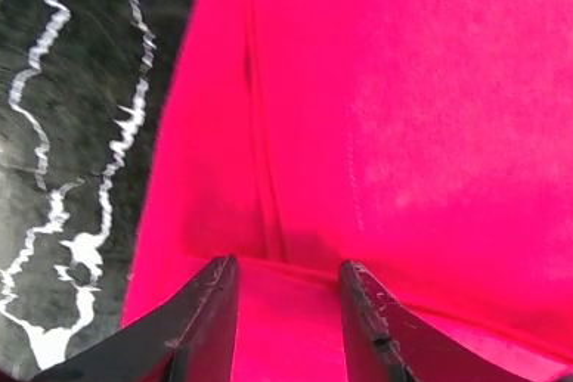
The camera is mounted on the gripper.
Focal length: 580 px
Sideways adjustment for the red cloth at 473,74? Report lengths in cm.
right: 5
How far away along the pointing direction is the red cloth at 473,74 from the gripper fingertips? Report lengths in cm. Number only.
5
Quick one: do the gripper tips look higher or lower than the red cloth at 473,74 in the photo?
lower
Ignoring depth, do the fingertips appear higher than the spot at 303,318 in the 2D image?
yes
